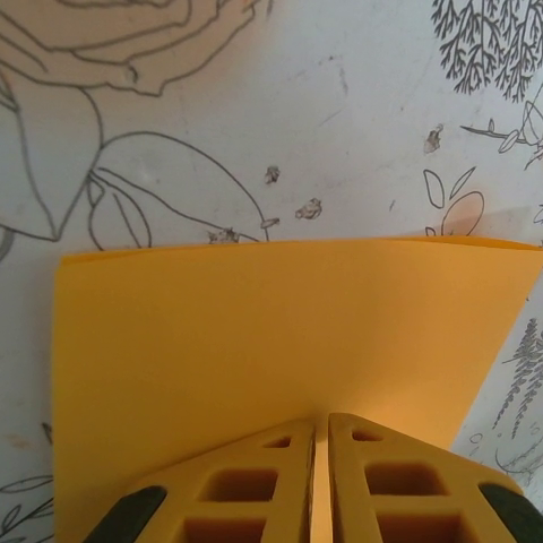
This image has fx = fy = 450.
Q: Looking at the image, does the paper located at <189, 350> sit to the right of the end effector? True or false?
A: false
